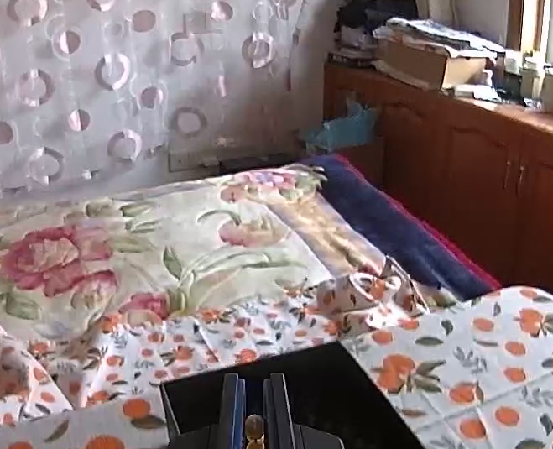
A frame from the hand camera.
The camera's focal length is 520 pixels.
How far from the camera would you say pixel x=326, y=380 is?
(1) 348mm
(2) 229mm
1
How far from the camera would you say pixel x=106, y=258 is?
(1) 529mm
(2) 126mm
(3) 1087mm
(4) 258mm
3
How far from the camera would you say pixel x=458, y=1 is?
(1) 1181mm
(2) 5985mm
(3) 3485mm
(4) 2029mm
4
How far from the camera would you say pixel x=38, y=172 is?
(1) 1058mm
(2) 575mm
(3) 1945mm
3
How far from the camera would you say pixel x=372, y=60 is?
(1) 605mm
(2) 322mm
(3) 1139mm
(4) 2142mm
4
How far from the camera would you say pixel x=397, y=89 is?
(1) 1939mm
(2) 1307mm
1
